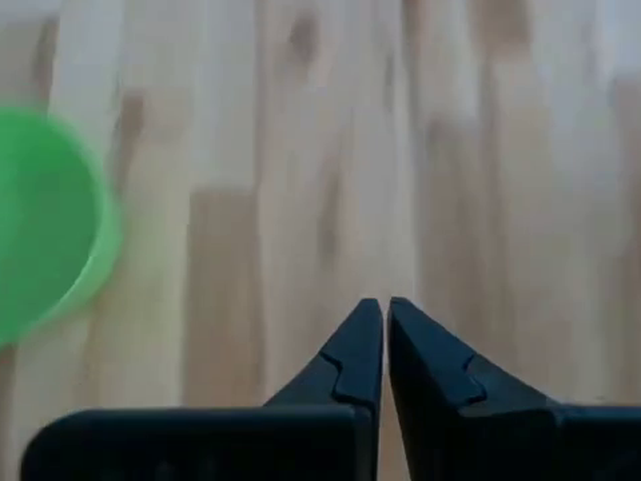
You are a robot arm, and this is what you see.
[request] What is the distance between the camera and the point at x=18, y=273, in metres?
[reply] 0.238 metres
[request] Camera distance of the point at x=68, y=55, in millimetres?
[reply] 275 millimetres
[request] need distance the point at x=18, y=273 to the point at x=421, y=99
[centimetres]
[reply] 24.9 centimetres
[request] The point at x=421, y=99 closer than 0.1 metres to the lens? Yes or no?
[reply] no
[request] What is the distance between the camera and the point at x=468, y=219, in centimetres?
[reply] 24.6 centimetres
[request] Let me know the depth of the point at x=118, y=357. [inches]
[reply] 9.1 inches
